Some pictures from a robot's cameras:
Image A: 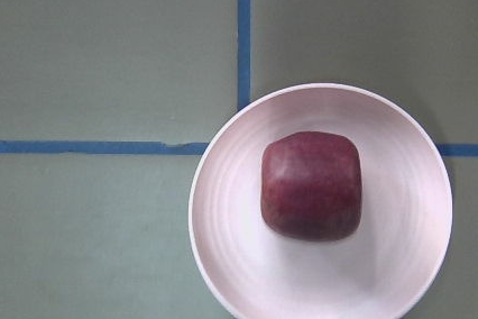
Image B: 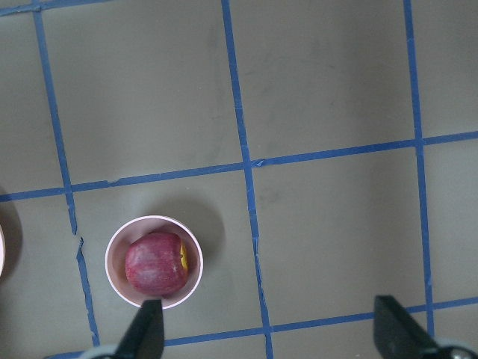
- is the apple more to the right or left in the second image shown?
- Left.
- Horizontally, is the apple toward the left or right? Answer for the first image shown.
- Right.
